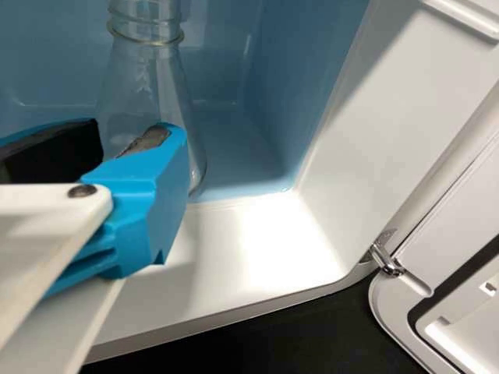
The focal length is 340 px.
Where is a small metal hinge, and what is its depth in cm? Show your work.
Pixel: (391, 266)
Edge pixels: (380, 234), (390, 275)
Span in the image = √((390 − 380)² + (275 − 234)²) = 42 px
Actual span ≈ 2.4 cm
Depth = focal length × actual span / span in the image = 340 × 2.4 / 42 = 19.4 cm
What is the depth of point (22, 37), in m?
0.236
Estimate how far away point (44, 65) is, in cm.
25.2
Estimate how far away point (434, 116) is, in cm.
15.3
